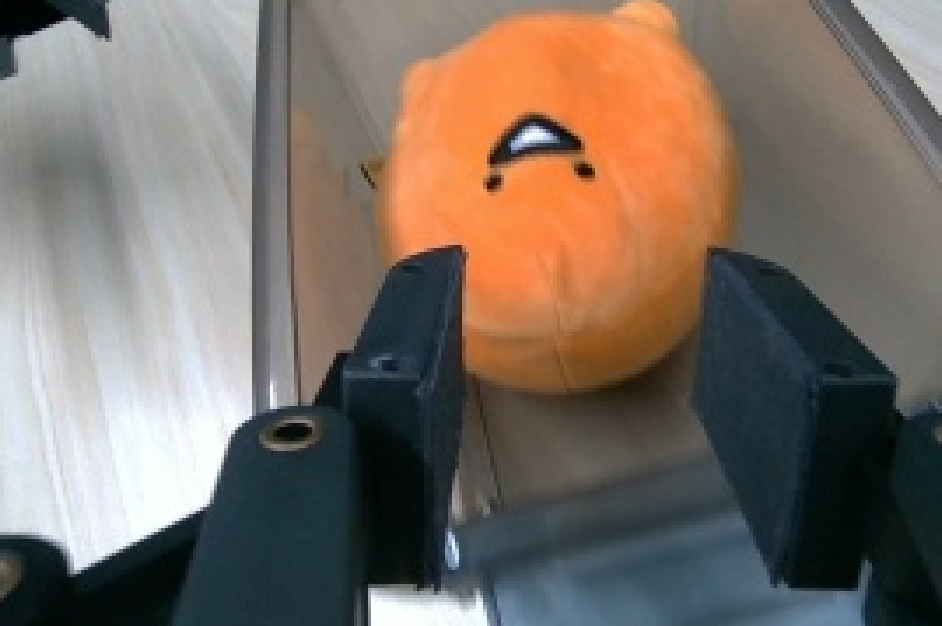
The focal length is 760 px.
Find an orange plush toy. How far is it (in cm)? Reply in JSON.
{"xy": [562, 166], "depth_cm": 21.5}
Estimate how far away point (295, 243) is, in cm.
18.9
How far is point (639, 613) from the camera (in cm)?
14.7
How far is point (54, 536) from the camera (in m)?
0.290
